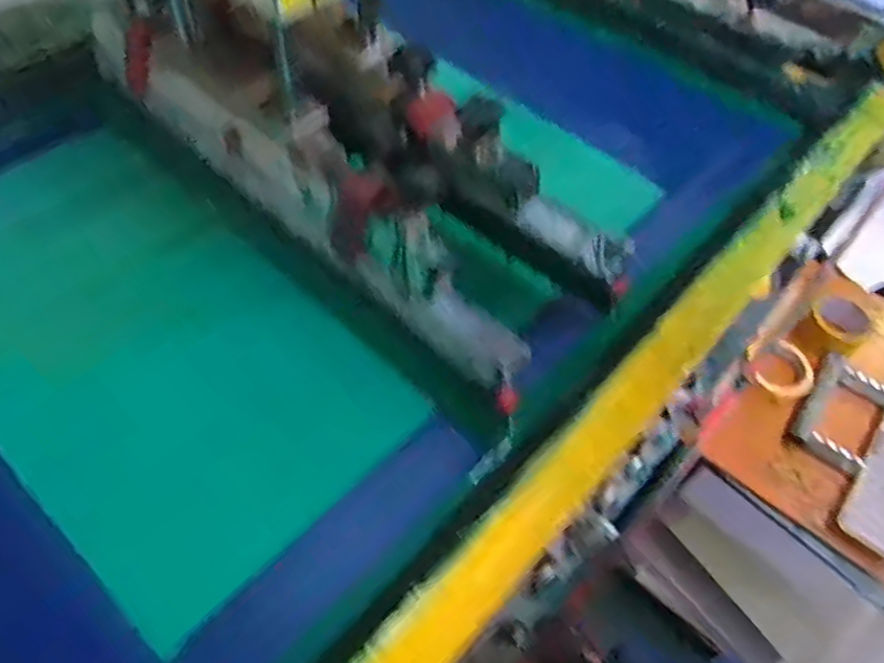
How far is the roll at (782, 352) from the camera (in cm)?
94.8
